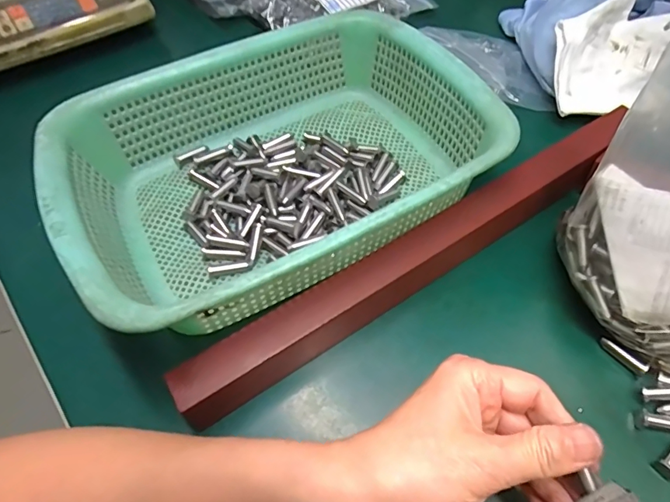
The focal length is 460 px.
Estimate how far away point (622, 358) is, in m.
0.287
